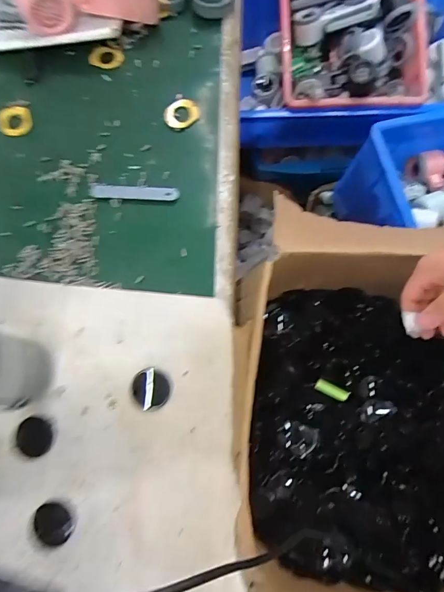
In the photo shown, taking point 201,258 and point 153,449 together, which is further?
point 201,258

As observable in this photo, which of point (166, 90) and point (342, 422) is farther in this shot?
point (342, 422)

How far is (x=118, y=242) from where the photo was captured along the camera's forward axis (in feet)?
1.321

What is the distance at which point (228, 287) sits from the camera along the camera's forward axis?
1.280 ft

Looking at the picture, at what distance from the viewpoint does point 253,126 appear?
80.2 centimetres

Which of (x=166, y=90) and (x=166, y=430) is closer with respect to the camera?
(x=166, y=430)

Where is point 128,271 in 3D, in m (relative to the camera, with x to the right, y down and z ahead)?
(-0.099, -0.026, 0.393)

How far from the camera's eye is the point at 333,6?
0.788m

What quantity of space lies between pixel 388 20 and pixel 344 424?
0.804 m

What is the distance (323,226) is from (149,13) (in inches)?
13.75

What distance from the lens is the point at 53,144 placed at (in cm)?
43.0

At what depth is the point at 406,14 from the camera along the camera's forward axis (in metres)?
0.757

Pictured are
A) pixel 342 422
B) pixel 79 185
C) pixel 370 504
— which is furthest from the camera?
pixel 342 422

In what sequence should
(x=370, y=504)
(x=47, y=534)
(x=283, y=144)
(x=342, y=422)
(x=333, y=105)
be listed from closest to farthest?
(x=47, y=534) < (x=370, y=504) < (x=342, y=422) < (x=333, y=105) < (x=283, y=144)

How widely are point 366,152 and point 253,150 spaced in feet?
0.892

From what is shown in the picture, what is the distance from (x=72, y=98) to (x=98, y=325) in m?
0.283

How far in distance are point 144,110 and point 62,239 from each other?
0.184 metres

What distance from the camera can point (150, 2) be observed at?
454 mm

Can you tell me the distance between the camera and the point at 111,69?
1.523 feet

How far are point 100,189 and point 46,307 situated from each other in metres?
0.143

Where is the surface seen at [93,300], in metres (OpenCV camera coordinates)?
(-0.132, 0.005, 0.381)

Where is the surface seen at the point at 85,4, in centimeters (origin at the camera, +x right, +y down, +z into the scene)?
(-16.4, -35.0, 44.8)

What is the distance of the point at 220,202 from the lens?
41.4 centimetres
